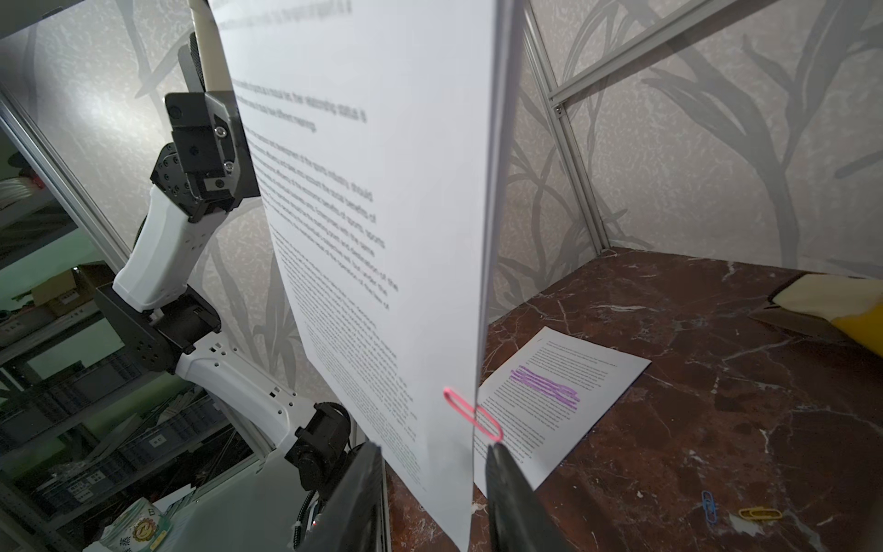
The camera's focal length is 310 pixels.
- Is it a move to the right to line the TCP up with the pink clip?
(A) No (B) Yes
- (B) Yes
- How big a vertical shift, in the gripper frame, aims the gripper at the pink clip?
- Up by 0.2 inches.
